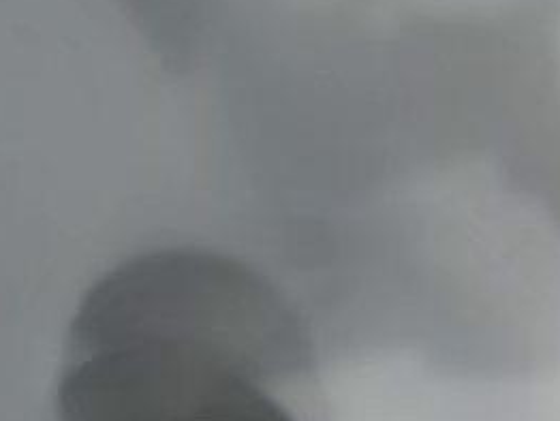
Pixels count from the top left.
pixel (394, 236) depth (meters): 0.188
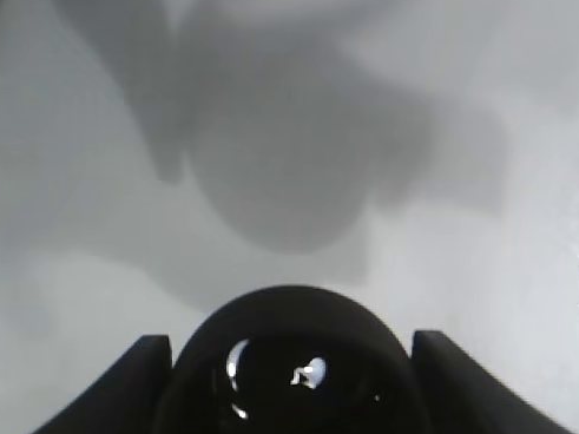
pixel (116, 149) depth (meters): 0.174
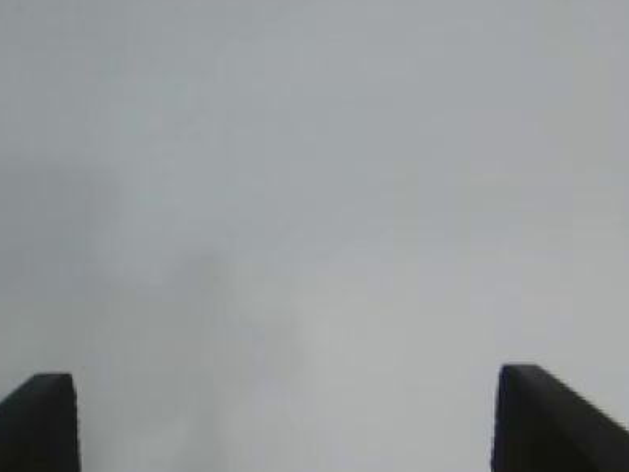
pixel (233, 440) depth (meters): 0.354
